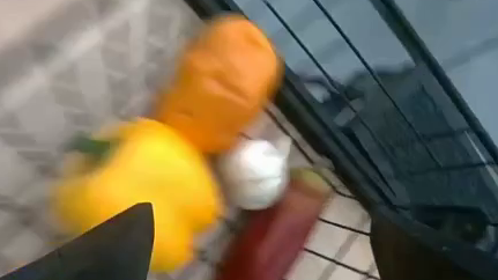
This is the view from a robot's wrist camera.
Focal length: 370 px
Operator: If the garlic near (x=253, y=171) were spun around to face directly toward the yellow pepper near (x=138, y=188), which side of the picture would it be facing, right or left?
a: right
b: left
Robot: b
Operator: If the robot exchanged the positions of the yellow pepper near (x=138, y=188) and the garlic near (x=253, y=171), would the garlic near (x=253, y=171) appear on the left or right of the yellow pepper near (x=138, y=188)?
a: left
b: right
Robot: a
